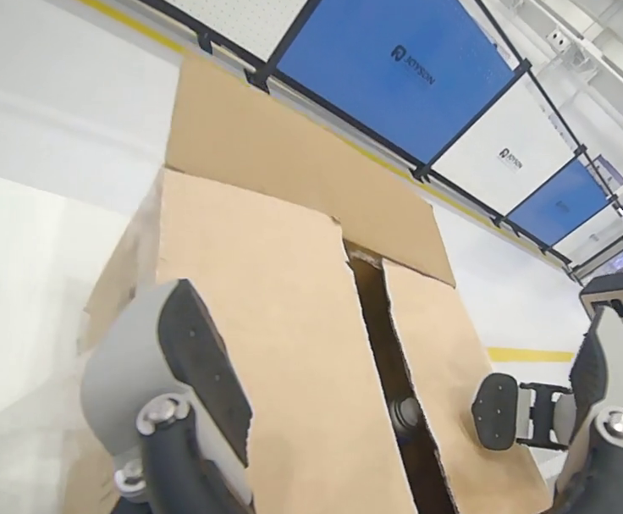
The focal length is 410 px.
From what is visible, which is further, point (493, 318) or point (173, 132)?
point (493, 318)

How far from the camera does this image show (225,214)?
26.7cm

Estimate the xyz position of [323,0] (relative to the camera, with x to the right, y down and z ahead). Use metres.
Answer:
(0.061, -1.305, 2.157)

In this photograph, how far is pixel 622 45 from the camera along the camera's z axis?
23.813 feet

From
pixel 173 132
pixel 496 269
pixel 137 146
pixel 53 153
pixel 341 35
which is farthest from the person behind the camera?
pixel 496 269

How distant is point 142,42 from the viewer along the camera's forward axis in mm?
1917

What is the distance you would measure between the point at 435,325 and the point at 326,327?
0.434ft

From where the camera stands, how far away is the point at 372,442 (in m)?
0.221

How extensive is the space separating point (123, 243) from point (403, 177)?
294.7cm

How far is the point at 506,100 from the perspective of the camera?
284.5 centimetres

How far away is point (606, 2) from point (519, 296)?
8131mm

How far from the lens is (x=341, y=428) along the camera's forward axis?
0.710 feet

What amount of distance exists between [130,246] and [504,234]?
4.323 metres

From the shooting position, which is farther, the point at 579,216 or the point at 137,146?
the point at 579,216

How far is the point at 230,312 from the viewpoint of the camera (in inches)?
8.74

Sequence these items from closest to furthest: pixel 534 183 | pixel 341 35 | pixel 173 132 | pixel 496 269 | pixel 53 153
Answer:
pixel 173 132, pixel 53 153, pixel 341 35, pixel 496 269, pixel 534 183

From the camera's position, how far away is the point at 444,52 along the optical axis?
249.1 cm

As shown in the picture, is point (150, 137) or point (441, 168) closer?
point (150, 137)

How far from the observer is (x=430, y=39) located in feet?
7.909

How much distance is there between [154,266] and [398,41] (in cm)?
258.7

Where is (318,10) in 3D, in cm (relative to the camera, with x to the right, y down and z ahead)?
(3.7, -127.4, 219.7)

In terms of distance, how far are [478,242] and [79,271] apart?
10.942 feet

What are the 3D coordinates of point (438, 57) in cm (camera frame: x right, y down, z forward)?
(78.1, -125.9, 251.0)
